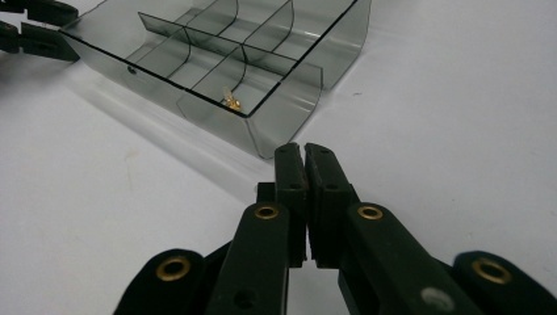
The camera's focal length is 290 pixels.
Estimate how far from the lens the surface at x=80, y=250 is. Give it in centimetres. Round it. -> 15
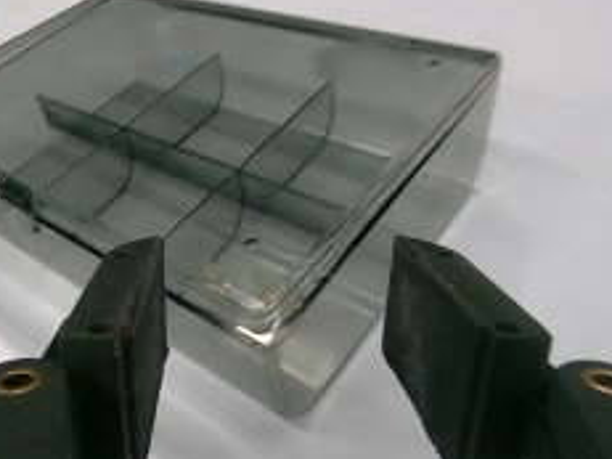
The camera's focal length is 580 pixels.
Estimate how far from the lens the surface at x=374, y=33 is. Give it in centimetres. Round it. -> 21
